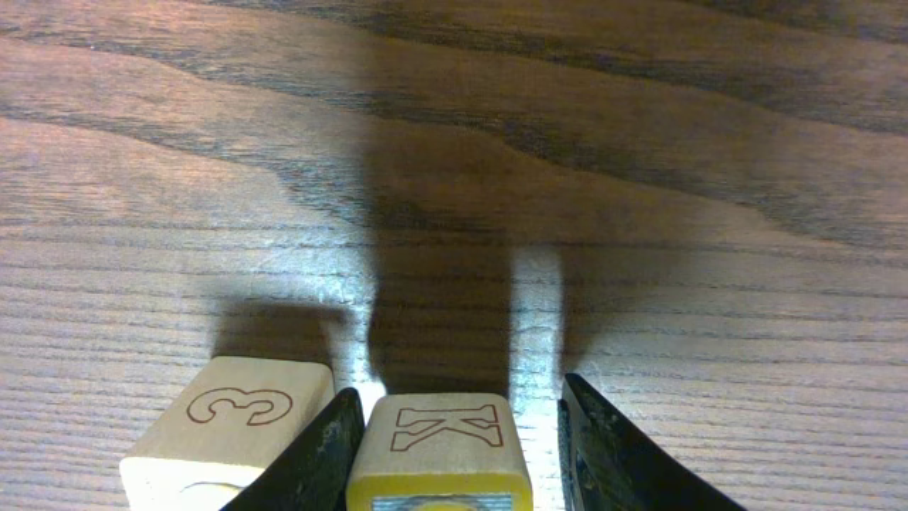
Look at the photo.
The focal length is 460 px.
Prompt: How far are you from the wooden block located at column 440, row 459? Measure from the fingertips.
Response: 1.5cm

